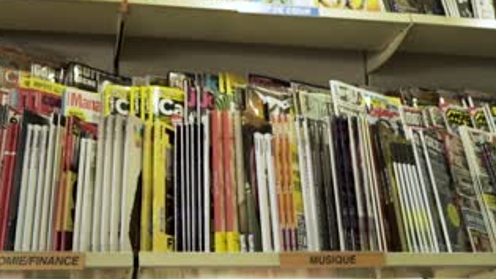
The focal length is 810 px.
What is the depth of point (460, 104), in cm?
171.6
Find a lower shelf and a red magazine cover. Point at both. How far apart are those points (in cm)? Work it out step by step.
Lower shelf: pixel (318, 273), depth ~ 141.0 cm
Red magazine cover: pixel (218, 180), depth ~ 135.4 cm
Gap in the image plane ~ 24.2 cm
Depth gap = 141.0 - 135.4 = 5.6 cm
Total distance = sqrt(gap in the image plane**2 + depth gap**2) = sqrt(24.2**2 + 5.6**2) = 24.8 cm
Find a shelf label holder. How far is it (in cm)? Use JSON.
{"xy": [21, 262], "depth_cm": 125.2}
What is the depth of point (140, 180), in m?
1.340
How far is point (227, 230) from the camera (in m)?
1.324
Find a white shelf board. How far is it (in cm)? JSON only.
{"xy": [259, 26], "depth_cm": 175.0}
